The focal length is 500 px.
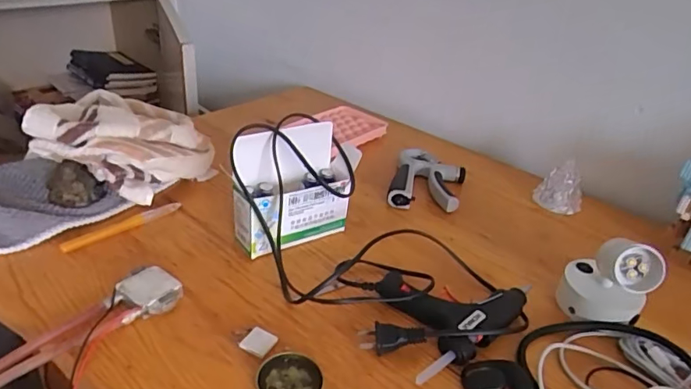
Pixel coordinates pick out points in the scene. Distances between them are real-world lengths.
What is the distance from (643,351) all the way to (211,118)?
671 mm

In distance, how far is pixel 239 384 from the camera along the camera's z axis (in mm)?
385

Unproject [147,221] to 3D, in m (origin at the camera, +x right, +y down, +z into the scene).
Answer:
(-0.218, 0.030, 0.546)

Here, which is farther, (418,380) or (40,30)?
(40,30)

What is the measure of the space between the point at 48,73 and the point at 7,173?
0.872 metres

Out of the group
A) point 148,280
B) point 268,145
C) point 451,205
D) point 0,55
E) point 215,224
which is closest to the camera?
point 148,280

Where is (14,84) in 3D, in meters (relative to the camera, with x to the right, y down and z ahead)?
(-0.861, -0.285, 1.295)

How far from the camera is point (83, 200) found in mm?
547

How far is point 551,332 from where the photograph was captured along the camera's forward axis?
46.2 centimetres

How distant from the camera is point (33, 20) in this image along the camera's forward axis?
1285 mm

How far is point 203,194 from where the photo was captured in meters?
0.626

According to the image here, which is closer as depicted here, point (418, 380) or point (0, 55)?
point (418, 380)

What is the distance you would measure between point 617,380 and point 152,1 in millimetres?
1219

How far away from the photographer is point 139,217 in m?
0.548

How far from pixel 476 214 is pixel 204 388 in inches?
15.72

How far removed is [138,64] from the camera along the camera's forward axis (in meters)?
1.364

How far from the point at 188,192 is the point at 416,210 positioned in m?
0.288

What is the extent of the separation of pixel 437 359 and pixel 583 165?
502 mm

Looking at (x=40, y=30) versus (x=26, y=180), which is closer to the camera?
(x=26, y=180)

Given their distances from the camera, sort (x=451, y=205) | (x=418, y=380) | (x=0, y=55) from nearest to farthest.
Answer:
(x=418, y=380)
(x=451, y=205)
(x=0, y=55)

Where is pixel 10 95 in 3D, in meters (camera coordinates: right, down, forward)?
(-0.791, -0.233, 1.176)

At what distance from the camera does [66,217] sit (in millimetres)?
526

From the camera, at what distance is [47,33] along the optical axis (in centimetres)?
130.3
